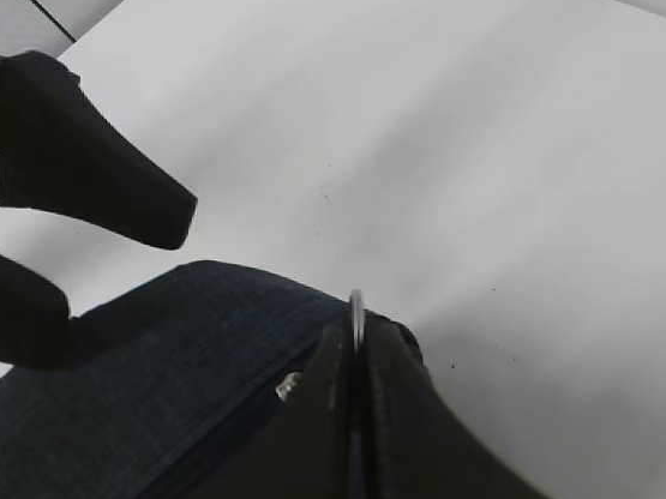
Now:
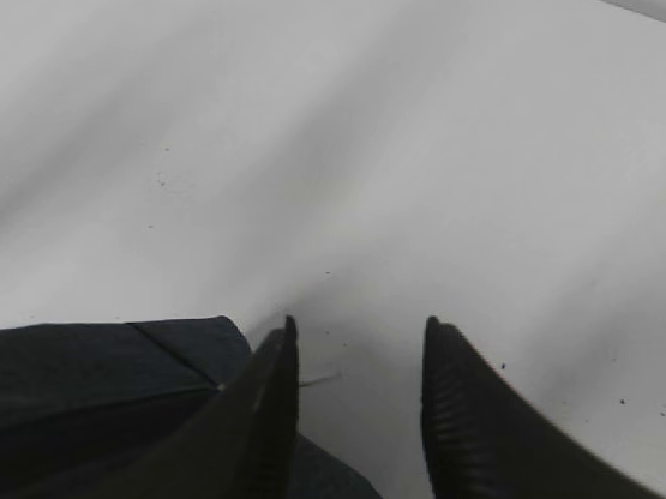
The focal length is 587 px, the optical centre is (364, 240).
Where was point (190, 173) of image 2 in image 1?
[348, 191]
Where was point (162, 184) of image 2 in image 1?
[321, 199]
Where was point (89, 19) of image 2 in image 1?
[251, 49]
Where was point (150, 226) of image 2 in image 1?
[309, 236]
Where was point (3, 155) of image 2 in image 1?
[168, 163]
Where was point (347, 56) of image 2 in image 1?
[505, 96]
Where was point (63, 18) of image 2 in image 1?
[226, 47]
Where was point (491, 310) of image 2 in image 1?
[660, 341]
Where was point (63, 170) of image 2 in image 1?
[225, 181]
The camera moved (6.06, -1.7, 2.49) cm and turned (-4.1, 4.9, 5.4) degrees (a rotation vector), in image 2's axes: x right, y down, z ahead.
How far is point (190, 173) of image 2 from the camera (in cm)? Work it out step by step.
In image 1: (348, 191)
Lens distortion: small
Corrected for the turn = (348, 191) rotated by (4.1, -4.9, -5.4) degrees = (291, 152)
Disparity in x = 291 − 190 = 101 px
Pixels from centre = 291 − 364 = -73 px
Depth = (focal length × move right − pixels from centre × move ahead) ÷ disparity = (587 × 6.06 − (-73) × 2.49) ÷ 101 = (3557.22 − (-181.77)) ÷ 101 = 3738.99 ÷ 101 = 37.0 cm
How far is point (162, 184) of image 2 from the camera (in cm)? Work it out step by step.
In image 1: (321, 199)
Lens distortion: small
Corrected for the turn = (321, 199) rotated by (4.1, -4.9, -5.4) degrees = (264, 163)
Disparity in x = 264 − 162 = 102 px
Pixels from centre = 264 − 364 = -100 px
Depth = (focal length × move right − pixels from centre × move ahead) ÷ disparity = (587 × 6.06 − (-100) × 2.49) ÷ 102 = (3557.22 − (-249)) ÷ 102 = 3806.22 ÷ 102 = 37.3 cm
